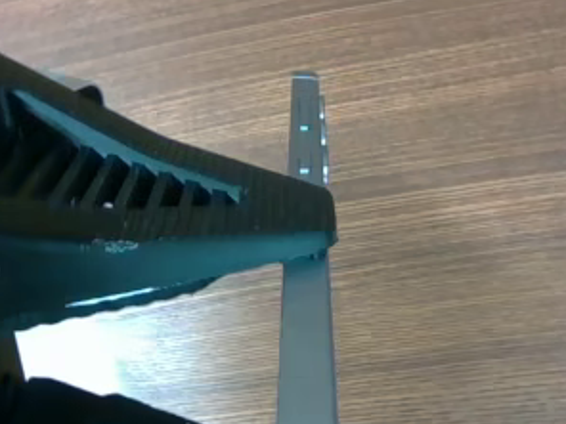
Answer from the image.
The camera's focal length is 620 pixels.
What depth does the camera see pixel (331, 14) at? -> 419 millimetres
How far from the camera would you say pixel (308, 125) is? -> 150 millimetres
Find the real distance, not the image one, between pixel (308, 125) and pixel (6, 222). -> 82 millimetres
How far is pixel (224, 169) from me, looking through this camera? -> 112 millimetres
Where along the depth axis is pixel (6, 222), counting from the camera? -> 84 millimetres
